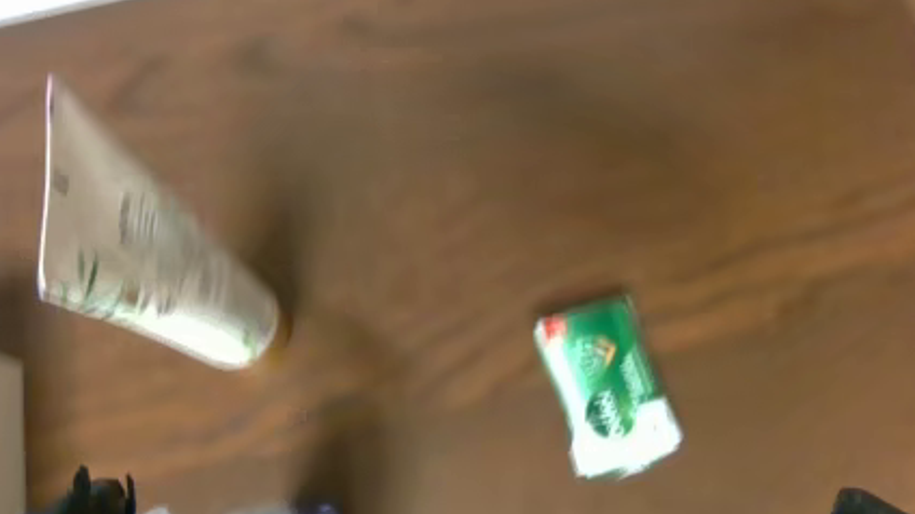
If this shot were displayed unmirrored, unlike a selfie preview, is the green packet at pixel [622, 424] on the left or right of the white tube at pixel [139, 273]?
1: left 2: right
2
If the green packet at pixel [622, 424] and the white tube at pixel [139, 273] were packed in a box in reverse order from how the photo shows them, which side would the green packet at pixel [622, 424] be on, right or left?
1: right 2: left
2
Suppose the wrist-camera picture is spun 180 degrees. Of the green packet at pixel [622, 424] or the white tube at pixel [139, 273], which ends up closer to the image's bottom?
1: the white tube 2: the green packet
1
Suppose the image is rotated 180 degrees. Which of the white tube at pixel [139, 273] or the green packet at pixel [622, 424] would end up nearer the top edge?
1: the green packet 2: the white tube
1
